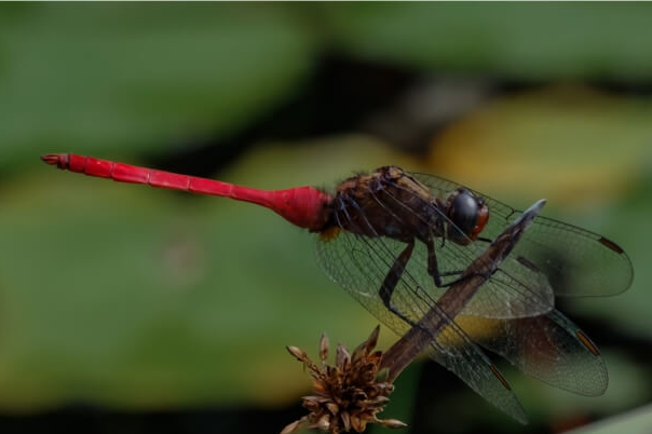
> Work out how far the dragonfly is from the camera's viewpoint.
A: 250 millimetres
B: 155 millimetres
B
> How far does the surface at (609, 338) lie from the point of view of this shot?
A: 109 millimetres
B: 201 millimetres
B
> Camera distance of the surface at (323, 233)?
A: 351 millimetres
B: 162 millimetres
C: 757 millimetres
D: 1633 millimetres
B
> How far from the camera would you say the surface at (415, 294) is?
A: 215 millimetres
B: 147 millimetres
B
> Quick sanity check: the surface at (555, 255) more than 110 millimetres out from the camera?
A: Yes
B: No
A
